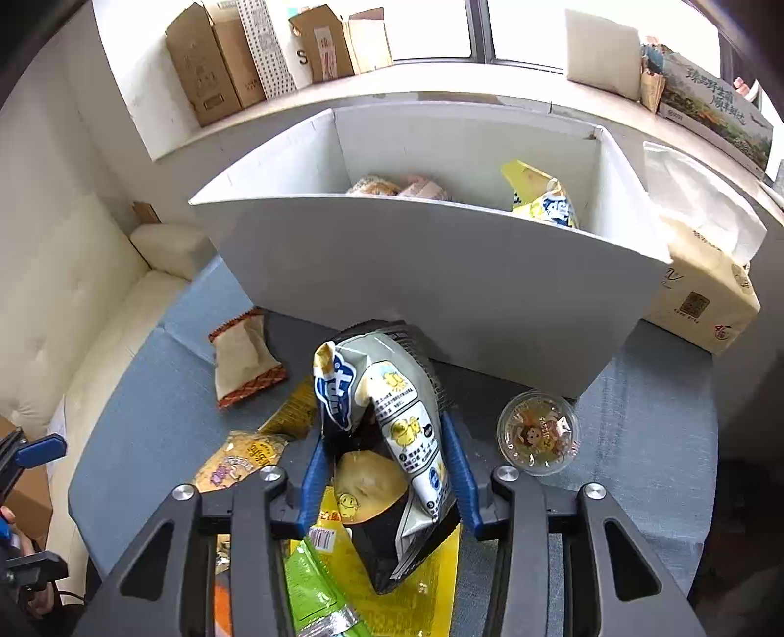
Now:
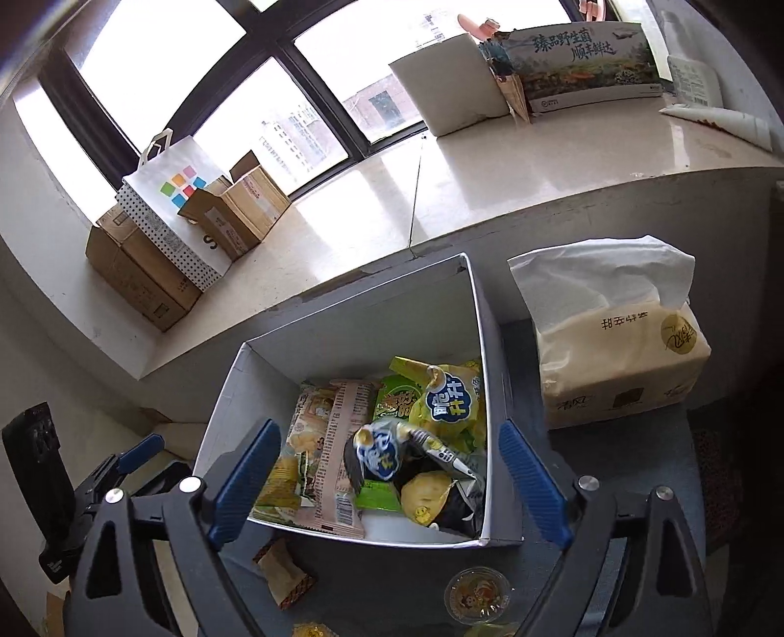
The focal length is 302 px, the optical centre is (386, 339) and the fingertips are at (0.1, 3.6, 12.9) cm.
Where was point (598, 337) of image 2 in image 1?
[691, 237]
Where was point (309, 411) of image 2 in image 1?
[371, 191]
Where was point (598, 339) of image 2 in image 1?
[691, 238]
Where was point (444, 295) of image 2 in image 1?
[566, 150]
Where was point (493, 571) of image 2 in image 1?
[565, 406]
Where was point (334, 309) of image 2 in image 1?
[455, 109]
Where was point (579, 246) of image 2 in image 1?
[697, 164]
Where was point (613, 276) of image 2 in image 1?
[715, 197]
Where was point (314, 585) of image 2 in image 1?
[283, 382]
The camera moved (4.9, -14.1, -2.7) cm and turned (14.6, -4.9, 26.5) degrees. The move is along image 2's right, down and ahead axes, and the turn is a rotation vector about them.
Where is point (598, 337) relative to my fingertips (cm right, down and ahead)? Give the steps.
In image 1: (691, 237)
Lens distortion: too large to triangulate
Depth by eye ≈ 16.5 cm
Right of the camera ≈ 14.1 cm
Down from the camera ≈ -0.1 cm
Offset = (right, down, depth) - fingertips = (14.1, -0.1, 16.5) - (0.1, 3.6, 12.9) = (14.0, -3.7, 3.6) cm
Would the fingertips close on that exact spot? no
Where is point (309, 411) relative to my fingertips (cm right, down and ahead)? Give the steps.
In image 1: (371, 191)
Lens distortion: too large to triangulate
Depth by eye ≈ 33.6 cm
Right of the camera ≈ -8.9 cm
Down from the camera ≈ 8.4 cm
Offset = (right, down, depth) - fingertips = (-8.9, 8.4, 33.6) - (0.1, 3.6, 12.9) = (-9.0, 4.8, 20.7) cm
Would the fingertips close on that exact spot? no
